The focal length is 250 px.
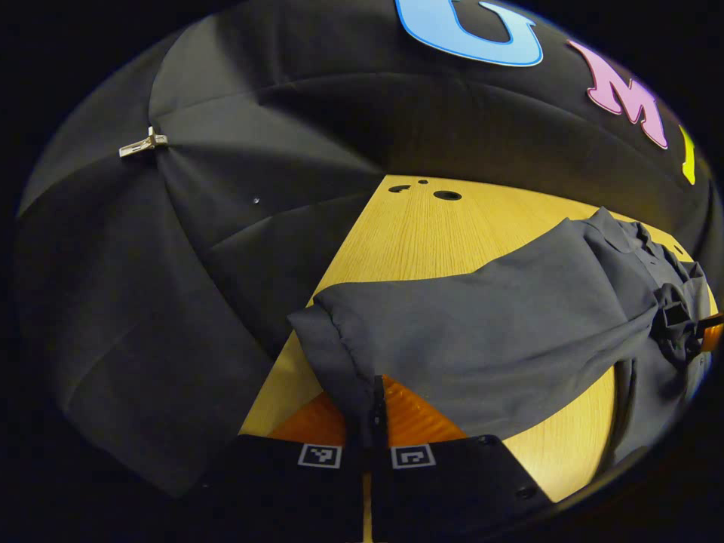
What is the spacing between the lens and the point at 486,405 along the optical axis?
110mm

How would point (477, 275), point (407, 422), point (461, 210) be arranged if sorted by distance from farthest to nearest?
1. point (461, 210)
2. point (477, 275)
3. point (407, 422)

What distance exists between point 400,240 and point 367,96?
0.35 metres

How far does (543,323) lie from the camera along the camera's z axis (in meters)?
0.15

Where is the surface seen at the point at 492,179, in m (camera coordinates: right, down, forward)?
(0.310, -0.251, 0.478)

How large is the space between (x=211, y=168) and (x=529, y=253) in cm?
56.6

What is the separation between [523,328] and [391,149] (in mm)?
488

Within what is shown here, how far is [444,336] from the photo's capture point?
0.16 m

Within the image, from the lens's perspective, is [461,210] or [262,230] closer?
[461,210]

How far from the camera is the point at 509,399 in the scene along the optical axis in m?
0.11

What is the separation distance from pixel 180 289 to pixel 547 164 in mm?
868

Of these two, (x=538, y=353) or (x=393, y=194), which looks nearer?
(x=538, y=353)

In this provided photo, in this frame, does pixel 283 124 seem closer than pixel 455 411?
No

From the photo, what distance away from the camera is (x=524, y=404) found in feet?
0.34

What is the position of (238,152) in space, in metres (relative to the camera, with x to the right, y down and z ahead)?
(-0.256, -0.280, 0.396)

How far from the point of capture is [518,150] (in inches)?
15.06

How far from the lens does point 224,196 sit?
0.43 m

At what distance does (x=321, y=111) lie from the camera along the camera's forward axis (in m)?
0.39

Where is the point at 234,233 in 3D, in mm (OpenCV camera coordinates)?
(-285, -98, 483)

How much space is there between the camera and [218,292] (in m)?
0.49

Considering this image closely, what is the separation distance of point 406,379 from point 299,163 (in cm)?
50.5

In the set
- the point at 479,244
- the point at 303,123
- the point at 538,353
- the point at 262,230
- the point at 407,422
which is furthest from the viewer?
the point at 262,230

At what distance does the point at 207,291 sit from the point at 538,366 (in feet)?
1.92
